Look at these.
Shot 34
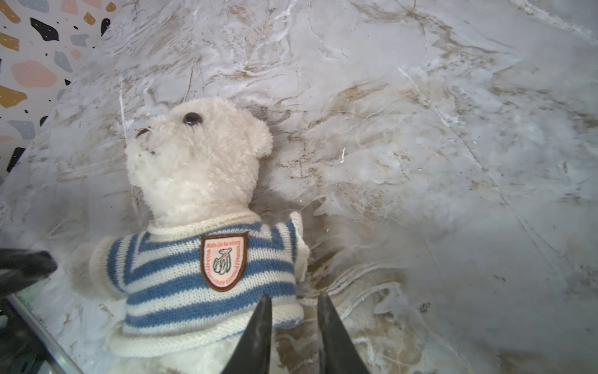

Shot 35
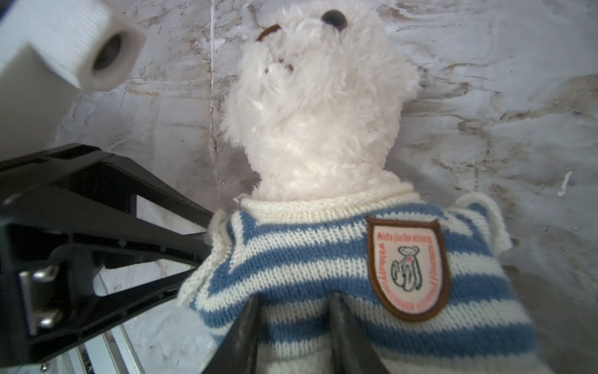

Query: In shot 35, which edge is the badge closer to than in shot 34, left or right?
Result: Right.
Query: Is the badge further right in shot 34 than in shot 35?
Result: No.
